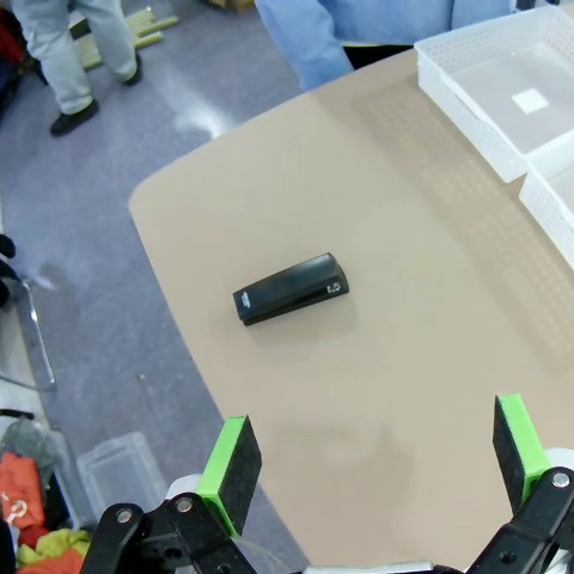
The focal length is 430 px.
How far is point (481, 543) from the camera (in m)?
0.384
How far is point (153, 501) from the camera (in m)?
1.239
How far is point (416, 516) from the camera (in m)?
0.398
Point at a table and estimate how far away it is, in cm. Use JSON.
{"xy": [435, 347], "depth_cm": 45.0}
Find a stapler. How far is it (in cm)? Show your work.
Location: (291, 289)
Opposite edges: (237, 310), (342, 270)
Apparent size = √((342 − 237)² + (310 − 270)²) = 112 px
Actual size ≈ 11.5 cm
Depth = focal length × actual size / apparent size = 430 × 11.5 / 112 = 44.2 cm
